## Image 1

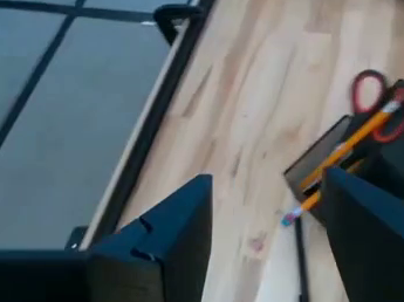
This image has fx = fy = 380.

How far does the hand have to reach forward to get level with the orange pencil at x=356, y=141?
27 centimeters

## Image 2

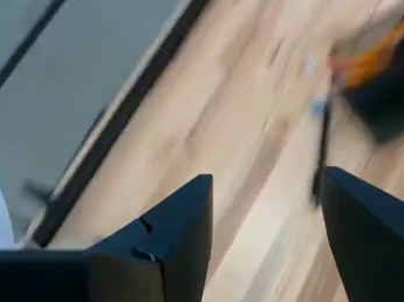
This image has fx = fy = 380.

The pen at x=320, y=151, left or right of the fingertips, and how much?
right by 10 centimeters

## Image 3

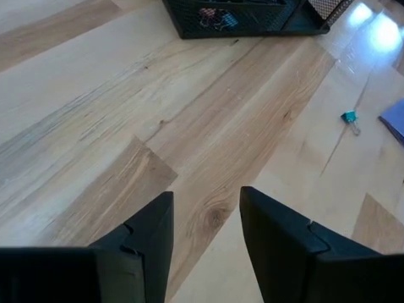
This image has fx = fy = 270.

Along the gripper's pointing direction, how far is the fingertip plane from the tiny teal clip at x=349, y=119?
17 centimeters

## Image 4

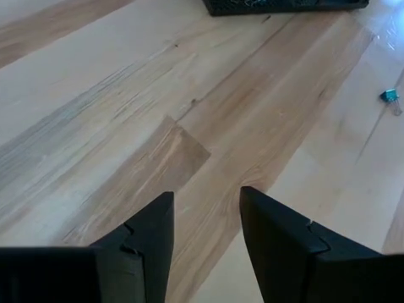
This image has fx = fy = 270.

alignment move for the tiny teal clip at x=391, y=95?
right by 18 centimeters / up by 2 centimeters

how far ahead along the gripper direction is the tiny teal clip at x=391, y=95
16 centimeters

